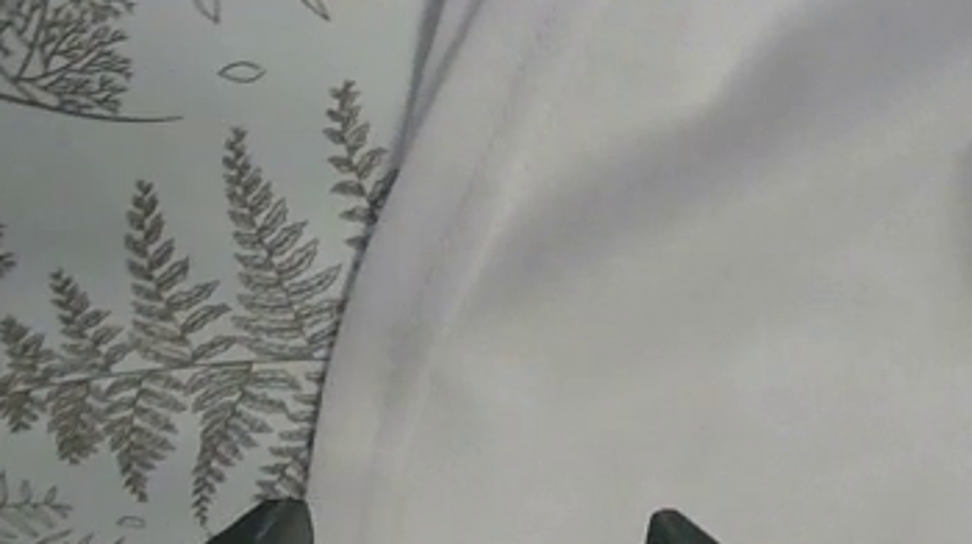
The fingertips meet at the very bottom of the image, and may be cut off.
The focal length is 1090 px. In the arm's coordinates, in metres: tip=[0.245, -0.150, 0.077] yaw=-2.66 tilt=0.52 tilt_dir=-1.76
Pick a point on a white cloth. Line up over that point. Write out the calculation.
White cloth: at (853, 206)
Where the gripper would land: (355, 340)
Offset right in the picture ~ 0.105 m
Offset up in the picture ~ 0.017 m
Picture right, in the arm's axes = (cos(yaw), sin(yaw)) = (cos(-2.66), sin(-2.66)) = (-0.886, -0.463)
Picture up, in the arm's axes = (-sin(yaw), cos(yaw)) = (0.463, -0.886)
Move = offset right * picture right + offset up * picture up = 0.105 * (-0.886, -0.463) + 0.017 * (0.463, -0.886) = (-0.085, -0.064) m
Goal = tip + move = (0.245, -0.150) + (-0.085, -0.064) = (0.160, -0.214) m
Distance to move = sqrt((-0.085)**2 + (-0.064)**2) = 0.106 m
Lined up to begin with (within 0.02 m)? 0.106 >= 0.02, so no
